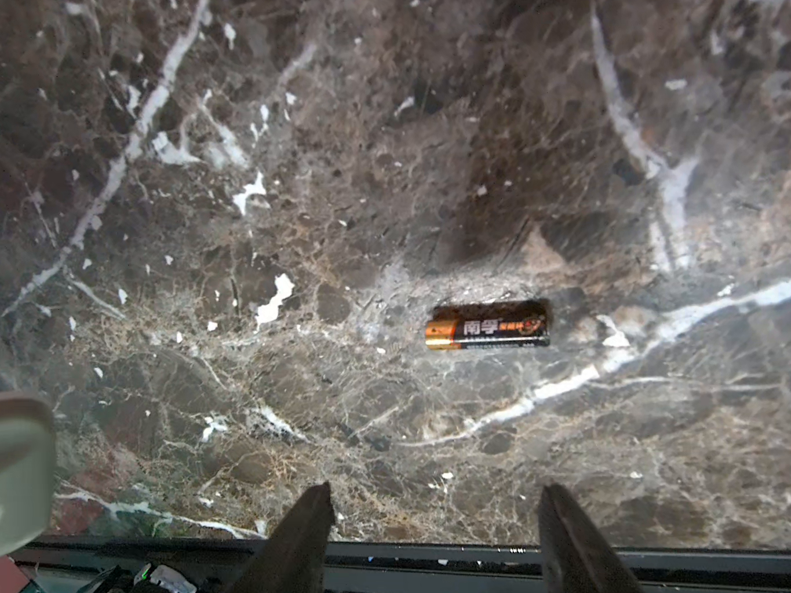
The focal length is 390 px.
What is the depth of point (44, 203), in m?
0.189
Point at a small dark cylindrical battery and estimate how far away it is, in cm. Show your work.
Location: (492, 324)
Edges: (426, 327), (549, 323)
Apparent size = sqrt((549 - 426)**2 + (327 - 323)**2) = 123 px
Physical size ~ 4.2 cm
Distance = focal length * physical size / apparent size = 390 * 4.2 / 123 = 13.3 cm
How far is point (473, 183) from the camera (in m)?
0.124
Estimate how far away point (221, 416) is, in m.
0.212
